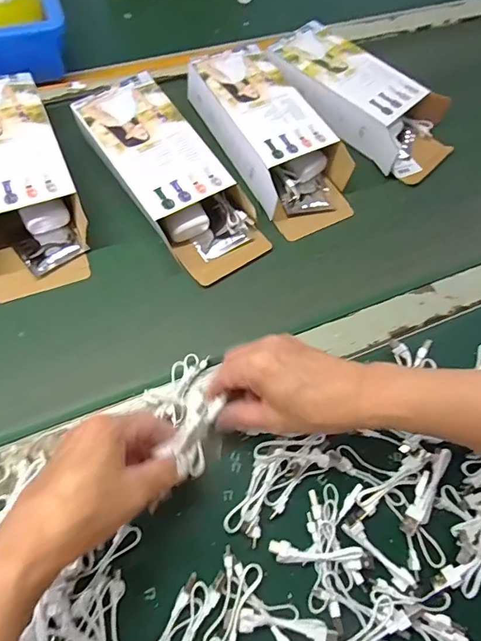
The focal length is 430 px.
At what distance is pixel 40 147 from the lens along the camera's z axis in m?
0.441

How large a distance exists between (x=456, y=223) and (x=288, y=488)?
394 millimetres

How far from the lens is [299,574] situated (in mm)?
335

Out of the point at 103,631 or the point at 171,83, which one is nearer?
the point at 103,631

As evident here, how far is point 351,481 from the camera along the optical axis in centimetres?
36.4

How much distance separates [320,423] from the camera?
0.945 ft

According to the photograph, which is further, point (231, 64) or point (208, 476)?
point (231, 64)

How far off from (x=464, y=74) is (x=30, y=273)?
65.0 centimetres

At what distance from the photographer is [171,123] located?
1.533 ft

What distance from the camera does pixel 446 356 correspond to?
41.5 centimetres

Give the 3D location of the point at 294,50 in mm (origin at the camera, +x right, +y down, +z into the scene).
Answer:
(69, -344, 542)

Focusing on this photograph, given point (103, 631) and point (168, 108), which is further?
point (168, 108)

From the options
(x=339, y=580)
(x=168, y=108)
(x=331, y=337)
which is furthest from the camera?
(x=168, y=108)

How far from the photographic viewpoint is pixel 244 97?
0.497 metres

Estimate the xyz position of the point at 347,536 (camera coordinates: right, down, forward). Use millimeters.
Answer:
(86, 173, 341)

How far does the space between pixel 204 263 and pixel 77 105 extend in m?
0.230

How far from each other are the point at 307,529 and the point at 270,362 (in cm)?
14.5

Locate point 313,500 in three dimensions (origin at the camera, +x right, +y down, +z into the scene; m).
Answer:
(0.060, 0.146, 0.346)

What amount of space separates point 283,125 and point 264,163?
60 millimetres

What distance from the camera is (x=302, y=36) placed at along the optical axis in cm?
55.9

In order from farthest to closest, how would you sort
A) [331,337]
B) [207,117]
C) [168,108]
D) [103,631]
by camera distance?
[207,117] → [168,108] → [331,337] → [103,631]

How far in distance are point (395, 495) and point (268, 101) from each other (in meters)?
0.440

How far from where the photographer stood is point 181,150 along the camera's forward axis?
0.454 meters
